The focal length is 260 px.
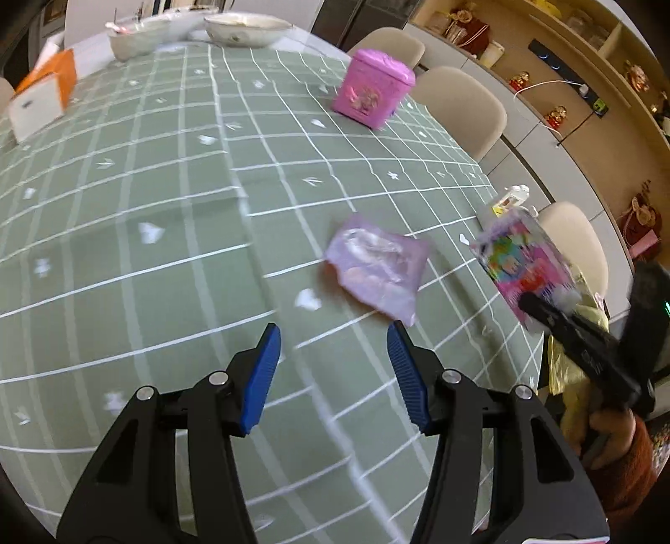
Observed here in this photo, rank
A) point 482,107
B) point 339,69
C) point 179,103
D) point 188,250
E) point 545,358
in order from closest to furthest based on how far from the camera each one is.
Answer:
point 188,250
point 179,103
point 545,358
point 339,69
point 482,107

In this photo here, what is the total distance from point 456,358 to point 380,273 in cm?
9.6

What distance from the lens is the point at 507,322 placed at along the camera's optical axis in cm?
23.0

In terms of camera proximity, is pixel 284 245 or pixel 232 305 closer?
pixel 232 305

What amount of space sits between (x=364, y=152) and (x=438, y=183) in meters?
0.107

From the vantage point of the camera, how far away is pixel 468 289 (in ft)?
0.742

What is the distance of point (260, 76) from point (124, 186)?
0.844 feet

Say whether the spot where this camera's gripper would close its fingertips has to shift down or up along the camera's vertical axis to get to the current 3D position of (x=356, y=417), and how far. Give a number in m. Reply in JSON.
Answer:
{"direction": "down", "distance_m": 0.056}

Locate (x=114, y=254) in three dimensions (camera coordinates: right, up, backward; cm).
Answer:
(-14.1, 0.8, -12.1)

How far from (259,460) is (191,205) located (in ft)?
0.548

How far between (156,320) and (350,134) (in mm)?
269

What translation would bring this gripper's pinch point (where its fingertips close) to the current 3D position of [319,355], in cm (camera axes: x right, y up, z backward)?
(-0.8, -1.9, -1.6)

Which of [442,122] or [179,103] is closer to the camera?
[179,103]

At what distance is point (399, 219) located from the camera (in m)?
0.232

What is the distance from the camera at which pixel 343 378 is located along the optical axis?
14.5cm

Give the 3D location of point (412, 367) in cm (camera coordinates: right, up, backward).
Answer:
(2.6, -3.4, -7.9)

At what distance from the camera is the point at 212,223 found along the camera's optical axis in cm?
15.9

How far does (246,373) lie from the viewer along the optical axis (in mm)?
80

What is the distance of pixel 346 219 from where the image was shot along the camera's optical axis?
206 millimetres

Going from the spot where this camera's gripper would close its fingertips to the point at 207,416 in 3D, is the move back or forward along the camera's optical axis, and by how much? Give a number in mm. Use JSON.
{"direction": "back", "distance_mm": 74}

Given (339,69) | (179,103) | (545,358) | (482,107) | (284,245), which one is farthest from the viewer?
(482,107)

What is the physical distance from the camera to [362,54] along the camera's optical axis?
218mm

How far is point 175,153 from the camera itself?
172 millimetres

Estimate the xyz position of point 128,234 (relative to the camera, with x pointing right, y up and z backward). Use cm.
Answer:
(-13.7, 2.1, -13.0)

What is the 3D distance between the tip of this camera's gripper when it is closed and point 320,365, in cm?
2.8

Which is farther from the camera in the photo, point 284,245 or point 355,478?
point 284,245

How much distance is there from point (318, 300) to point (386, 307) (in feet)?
0.167
